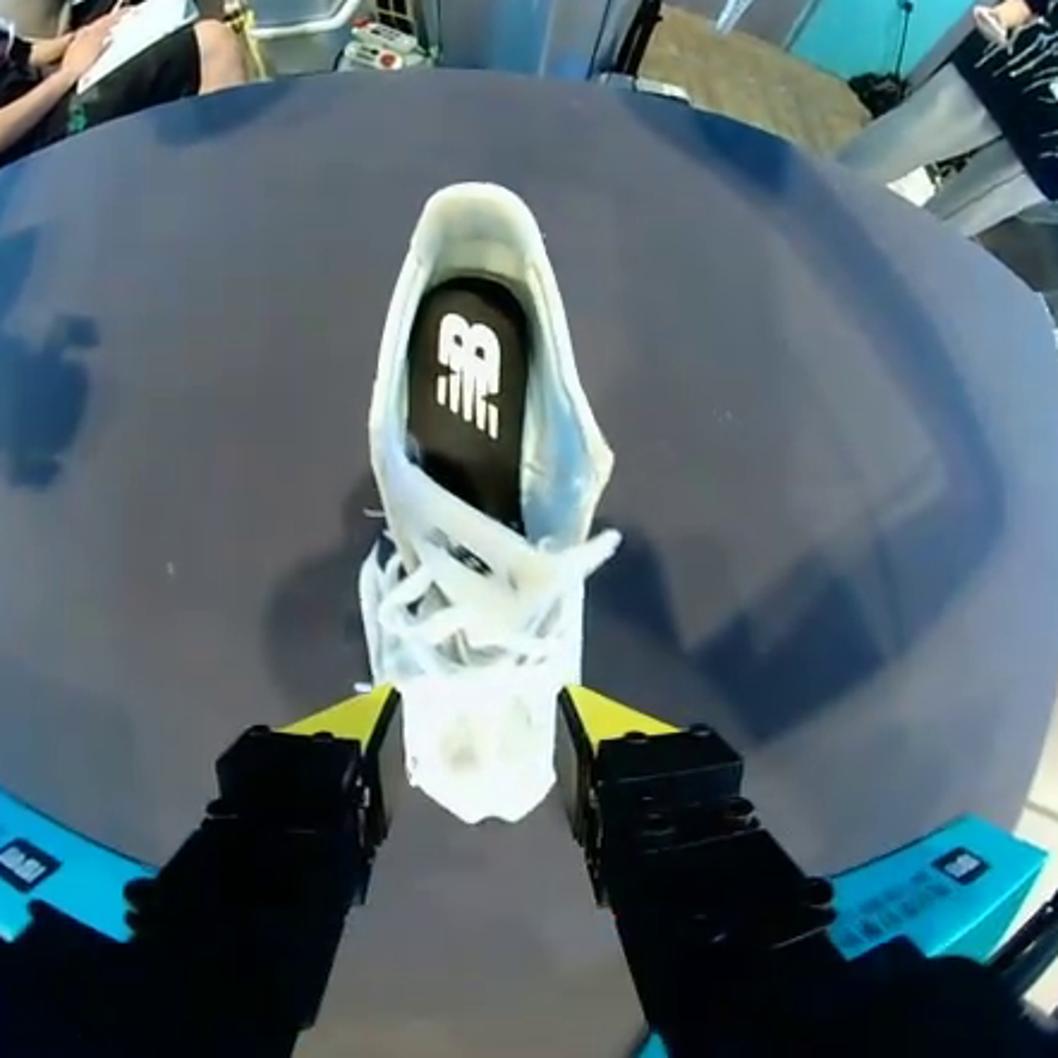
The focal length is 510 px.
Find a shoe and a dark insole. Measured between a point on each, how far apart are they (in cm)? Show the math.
Shoe: at (489, 453), depth ~ 23.3 cm
Dark insole: at (467, 353), depth ~ 23.2 cm
Offset across the image ~ 4.9 cm
Depth offset = 23.3 - 23.2 = 0.1 cm
Straight-line distance = sqrt(offset across the image**2 + depth offset**2) = sqrt(4.9**2 + 0.1**2) = 4.9 cm
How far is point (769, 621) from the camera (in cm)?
27.3
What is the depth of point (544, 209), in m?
0.292
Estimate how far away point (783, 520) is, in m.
0.279
